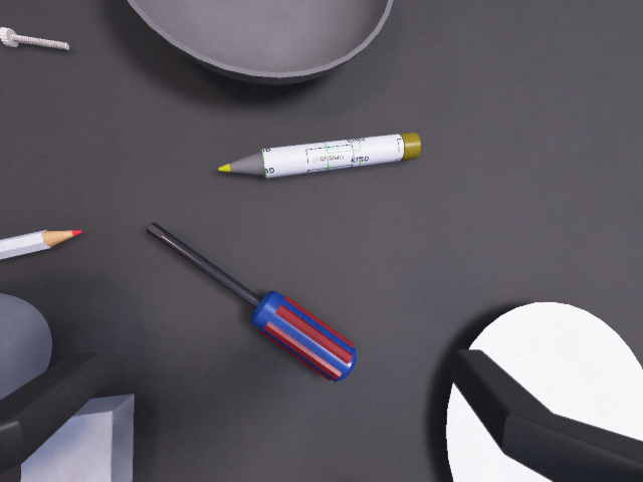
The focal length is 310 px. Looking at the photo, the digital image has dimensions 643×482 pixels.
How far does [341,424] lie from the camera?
191 mm

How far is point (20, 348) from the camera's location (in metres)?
0.14

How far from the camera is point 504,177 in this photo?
0.792 ft

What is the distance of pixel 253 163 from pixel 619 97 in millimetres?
333

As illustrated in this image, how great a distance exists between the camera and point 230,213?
0.20 metres

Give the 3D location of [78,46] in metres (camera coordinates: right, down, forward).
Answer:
(-0.155, -0.124, 0.196)

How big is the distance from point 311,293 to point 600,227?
244 mm

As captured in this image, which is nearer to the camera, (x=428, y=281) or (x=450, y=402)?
(x=450, y=402)

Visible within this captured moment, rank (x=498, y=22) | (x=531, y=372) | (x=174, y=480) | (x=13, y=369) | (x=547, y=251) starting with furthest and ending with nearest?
(x=498, y=22)
(x=547, y=251)
(x=531, y=372)
(x=174, y=480)
(x=13, y=369)

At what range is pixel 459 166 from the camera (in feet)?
0.77

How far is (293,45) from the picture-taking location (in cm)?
22.0

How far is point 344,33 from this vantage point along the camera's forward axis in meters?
0.22

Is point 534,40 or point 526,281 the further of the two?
point 534,40

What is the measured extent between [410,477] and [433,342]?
3.30 inches

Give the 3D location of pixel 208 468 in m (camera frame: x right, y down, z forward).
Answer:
(-0.064, 0.129, 0.174)

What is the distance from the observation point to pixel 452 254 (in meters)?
0.22

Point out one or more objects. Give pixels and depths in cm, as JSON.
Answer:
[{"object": "block", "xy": [88, 446], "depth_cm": 14.4}, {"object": "marker", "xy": [328, 156], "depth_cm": 19.7}, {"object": "plate", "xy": [558, 375], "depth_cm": 21.9}, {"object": "screwdriver", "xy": [278, 318], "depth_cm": 17.0}, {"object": "bolt", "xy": [16, 39], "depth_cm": 18.4}]

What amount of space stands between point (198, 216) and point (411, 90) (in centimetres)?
18.3
